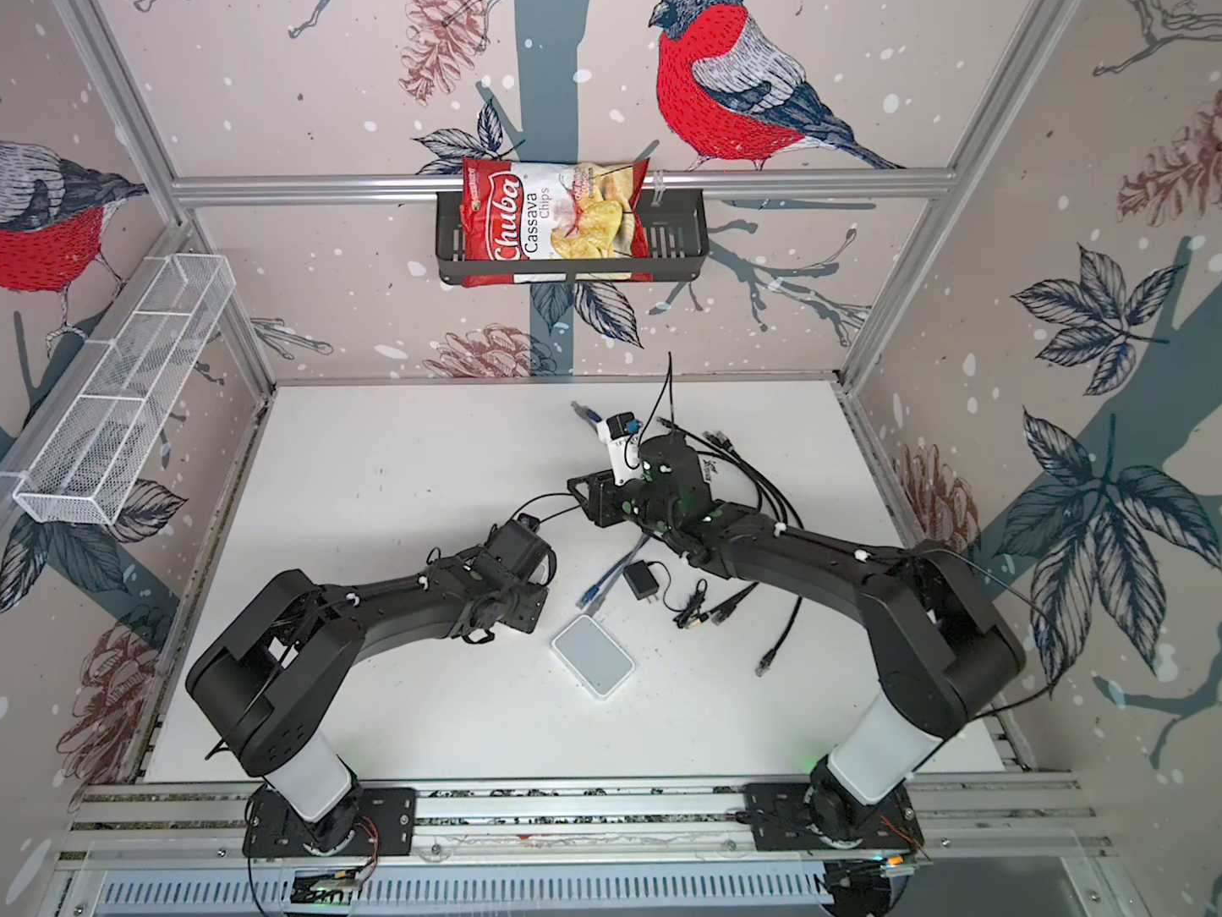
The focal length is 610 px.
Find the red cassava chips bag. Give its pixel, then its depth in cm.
(511, 208), 90.7 cm
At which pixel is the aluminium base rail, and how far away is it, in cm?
(1052, 816), 75.8 cm
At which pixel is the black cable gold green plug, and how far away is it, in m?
(711, 437), 1.142 m
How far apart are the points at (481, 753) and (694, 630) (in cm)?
34.7
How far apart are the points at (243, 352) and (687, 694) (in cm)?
100.2
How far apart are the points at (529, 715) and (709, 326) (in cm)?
78.6
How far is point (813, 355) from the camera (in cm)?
124.9
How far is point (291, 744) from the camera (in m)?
0.471
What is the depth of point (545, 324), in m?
1.210
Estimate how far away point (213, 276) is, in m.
0.901
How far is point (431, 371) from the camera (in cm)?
128.2
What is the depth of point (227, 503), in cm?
111.9
